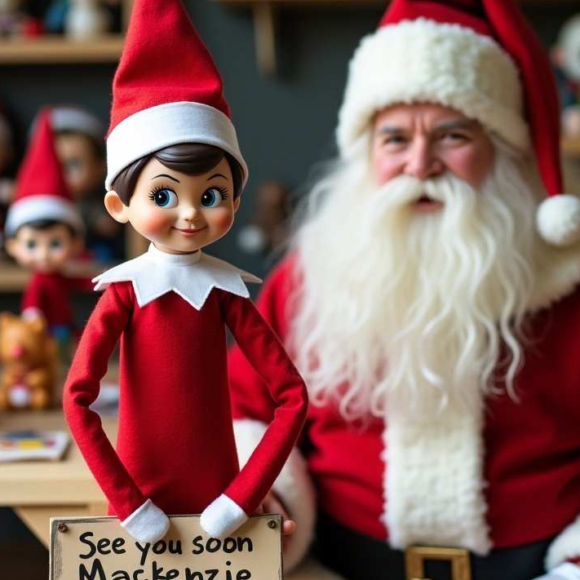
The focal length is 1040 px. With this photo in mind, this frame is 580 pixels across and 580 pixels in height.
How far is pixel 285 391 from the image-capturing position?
2.94ft

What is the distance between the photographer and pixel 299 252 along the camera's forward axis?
1406mm

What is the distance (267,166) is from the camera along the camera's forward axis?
228cm

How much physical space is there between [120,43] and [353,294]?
106 cm

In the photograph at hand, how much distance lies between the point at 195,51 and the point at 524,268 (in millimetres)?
535

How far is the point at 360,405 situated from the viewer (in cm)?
126

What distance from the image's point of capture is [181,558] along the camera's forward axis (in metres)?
0.86

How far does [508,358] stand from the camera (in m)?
1.23

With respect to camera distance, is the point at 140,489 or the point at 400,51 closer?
the point at 140,489

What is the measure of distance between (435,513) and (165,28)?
0.64 metres

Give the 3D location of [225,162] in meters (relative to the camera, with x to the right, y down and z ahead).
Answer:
(-0.05, -0.10, 0.86)

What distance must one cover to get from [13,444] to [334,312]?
0.43 metres

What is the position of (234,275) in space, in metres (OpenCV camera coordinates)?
(-0.05, -0.01, 0.91)

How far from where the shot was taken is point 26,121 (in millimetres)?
2302

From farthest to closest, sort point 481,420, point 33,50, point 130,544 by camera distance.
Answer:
point 33,50 > point 481,420 > point 130,544

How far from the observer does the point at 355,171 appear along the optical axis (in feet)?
4.51

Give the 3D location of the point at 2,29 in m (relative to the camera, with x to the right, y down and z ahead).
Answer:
(-0.60, -0.54, 2.21)

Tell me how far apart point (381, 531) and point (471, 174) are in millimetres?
445

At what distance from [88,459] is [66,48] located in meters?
1.45

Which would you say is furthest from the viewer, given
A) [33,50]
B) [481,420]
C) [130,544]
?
[33,50]

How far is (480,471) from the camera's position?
3.93 ft

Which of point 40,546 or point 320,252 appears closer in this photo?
point 320,252
